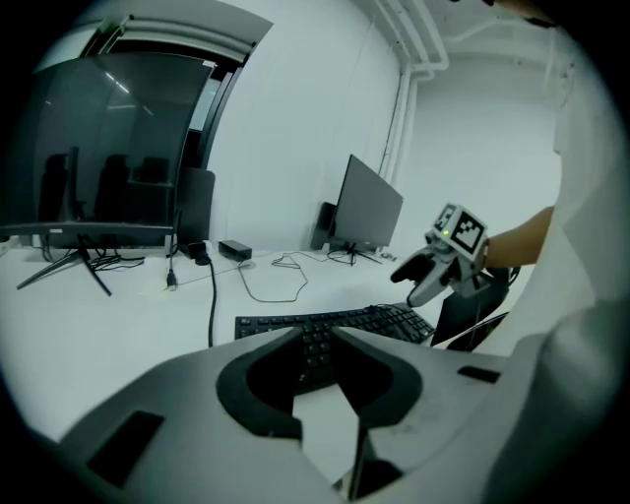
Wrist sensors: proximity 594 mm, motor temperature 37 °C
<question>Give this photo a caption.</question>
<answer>Grippers at work over a white desk with electronics on it.</answer>
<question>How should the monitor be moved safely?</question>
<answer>Hold it by its stand and frame, unplug its cables first, and avoid pressing on the screen.</answer>
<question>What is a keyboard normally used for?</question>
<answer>It is used for typing text and commands into a computer.</answer>
<question>Tell me the distance between the camera and pixel (321, 352). I need it in inches. No need to be exact. Say it as you would aloud.</question>
<answer>seven inches</answer>
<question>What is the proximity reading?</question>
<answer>The proximity reading is 594 mm.</answer>
<question>So how far away from us is the keyboard at (319, 338) in this picture, in inches? No need to be exact. Say it as you would aloud.</question>
<answer>eight inches</answer>
<question>Give the depth of pixel (219, 183) relative to the camera. I need it in inches. No need to be exact. Say it as you would aloud.</question>
<answer>eighteen inches</answer>
